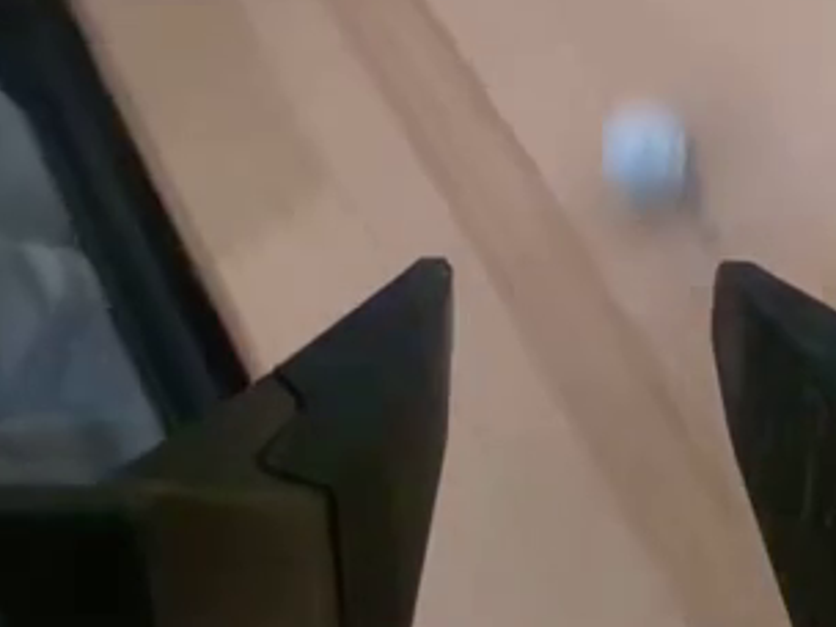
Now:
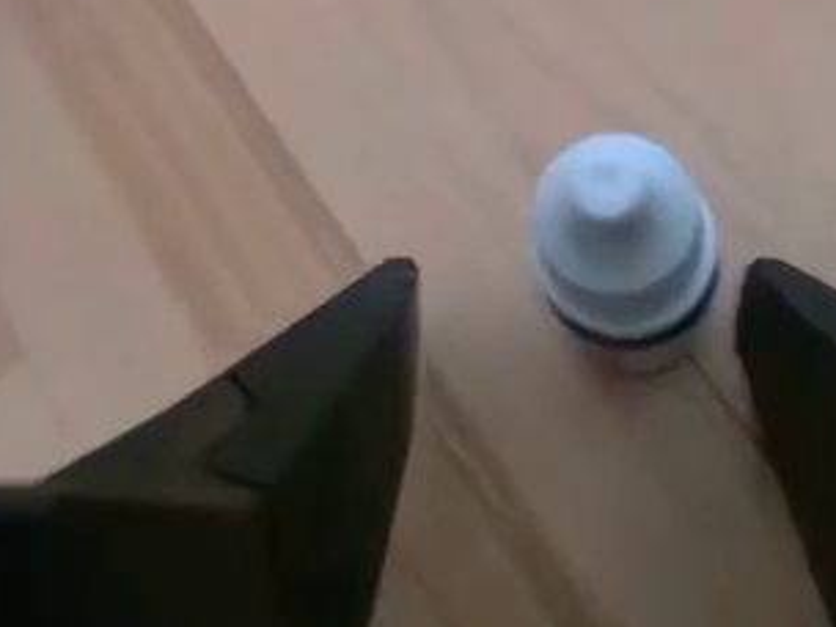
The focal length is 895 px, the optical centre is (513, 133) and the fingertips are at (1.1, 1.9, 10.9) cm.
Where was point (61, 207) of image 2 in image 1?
[351, 105]
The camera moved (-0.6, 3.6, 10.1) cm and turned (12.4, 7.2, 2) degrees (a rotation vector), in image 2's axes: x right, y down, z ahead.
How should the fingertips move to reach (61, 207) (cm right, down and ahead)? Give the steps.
In image 1: (351, 105)
Lens distortion: small
With the camera's turn undone = (351, 105) rotated by (-12.4, -7.2, -2) degrees = (230, 311)
Shift in x = 230 − 61 = 169 px
Pixels from centre = 230 − 513 = -283 px
Depth = (focal length × move right − pixels from centre × move ahead) / shift = (895 × (-0.6) − (-283) × 10.1) / 169 = (-537 − (-2858.3)) / 169 = 2321.3 / 169 = 13.7 cm
Right of the camera = (x − centre x) × depth / focal length = (61 − 513) × 13.7 / 895 = -6.9 cm
Down from the camera = (y − centre y) × depth / focal length = (207 − 133) × 13.7 / 895 = 1.1 cm
Offset = (right, down, depth) − fingertips = (-6.9, 1.1, 13.7) − (1.1, 1.9, 10.9) = (-8.0, -0.8, 2.8) cm
Between the fingers? no
